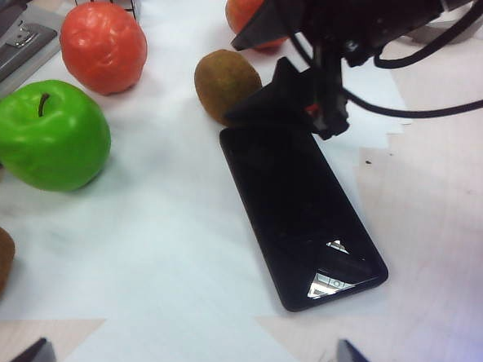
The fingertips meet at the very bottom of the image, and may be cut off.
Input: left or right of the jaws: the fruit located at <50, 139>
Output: Easy: left.
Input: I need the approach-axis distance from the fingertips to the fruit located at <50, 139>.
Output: Estimated 0.172 m.
